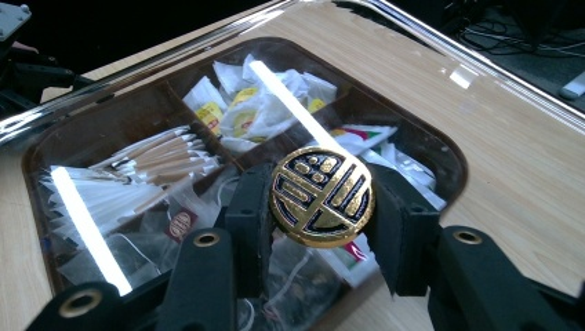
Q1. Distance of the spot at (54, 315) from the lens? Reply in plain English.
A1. Estimated at 5.1 cm.

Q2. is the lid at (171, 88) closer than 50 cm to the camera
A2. Yes

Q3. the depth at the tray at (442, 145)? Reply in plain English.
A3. Close to 21.5 cm.

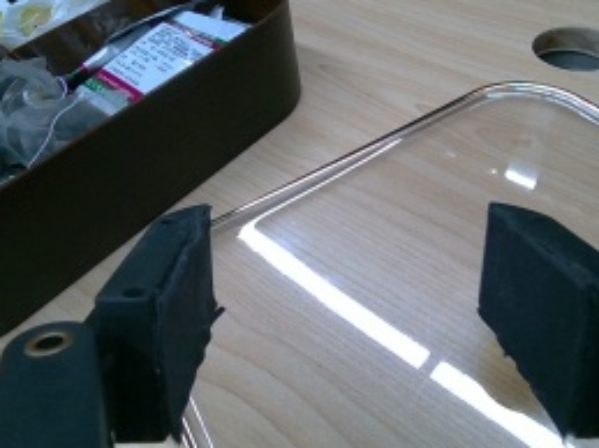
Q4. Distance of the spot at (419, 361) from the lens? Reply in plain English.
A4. Estimated at 19.2 cm.

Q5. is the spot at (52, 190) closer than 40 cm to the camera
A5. Yes

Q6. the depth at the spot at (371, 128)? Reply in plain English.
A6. Close to 28.0 cm.

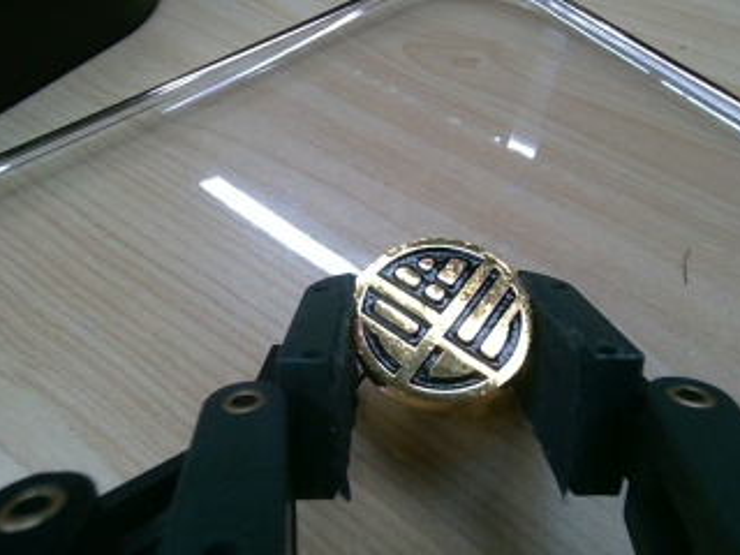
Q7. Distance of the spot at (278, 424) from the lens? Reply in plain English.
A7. Estimated at 6.4 cm.

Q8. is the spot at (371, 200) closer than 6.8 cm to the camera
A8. No

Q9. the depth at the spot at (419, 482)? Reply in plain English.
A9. Close to 10.2 cm.

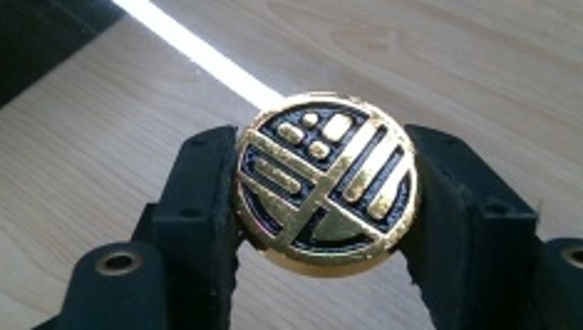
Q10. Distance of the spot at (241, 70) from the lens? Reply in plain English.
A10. Estimated at 24.4 cm.

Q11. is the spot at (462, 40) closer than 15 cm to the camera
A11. No

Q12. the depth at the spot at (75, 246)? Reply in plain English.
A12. Close to 19.6 cm.

